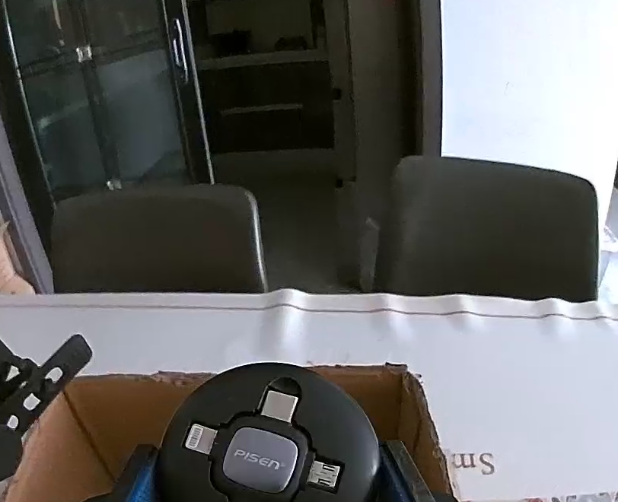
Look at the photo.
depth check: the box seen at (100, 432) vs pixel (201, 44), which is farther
pixel (201, 44)
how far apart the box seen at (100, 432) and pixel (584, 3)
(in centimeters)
147.9 centimeters
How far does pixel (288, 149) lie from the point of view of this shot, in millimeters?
3295 millimeters
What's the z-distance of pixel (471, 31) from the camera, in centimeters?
113.3 centimeters
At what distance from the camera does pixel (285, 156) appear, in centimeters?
329.1 centimeters
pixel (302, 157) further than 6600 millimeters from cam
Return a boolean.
false
